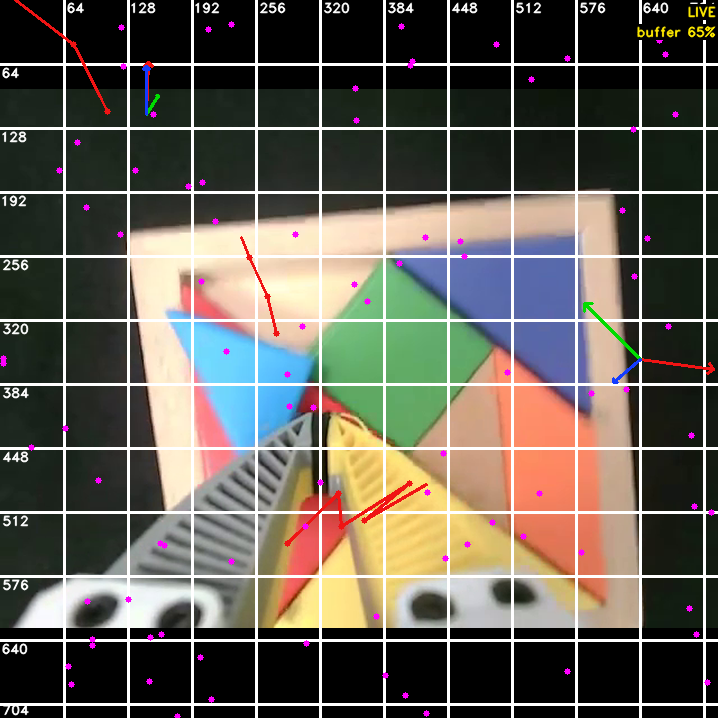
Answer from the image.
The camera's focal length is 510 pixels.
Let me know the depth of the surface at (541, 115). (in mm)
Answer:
136 mm.
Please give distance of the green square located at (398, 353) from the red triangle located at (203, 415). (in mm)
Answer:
51 mm.
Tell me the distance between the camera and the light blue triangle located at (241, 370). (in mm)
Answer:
122 mm.
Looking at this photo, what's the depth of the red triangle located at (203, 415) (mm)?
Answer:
125 mm.
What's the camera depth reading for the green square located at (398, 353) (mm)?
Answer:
132 mm.
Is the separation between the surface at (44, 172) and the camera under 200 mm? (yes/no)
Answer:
Yes.
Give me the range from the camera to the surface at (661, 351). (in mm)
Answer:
144 mm.
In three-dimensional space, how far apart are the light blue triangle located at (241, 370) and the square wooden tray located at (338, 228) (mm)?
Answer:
43 mm.
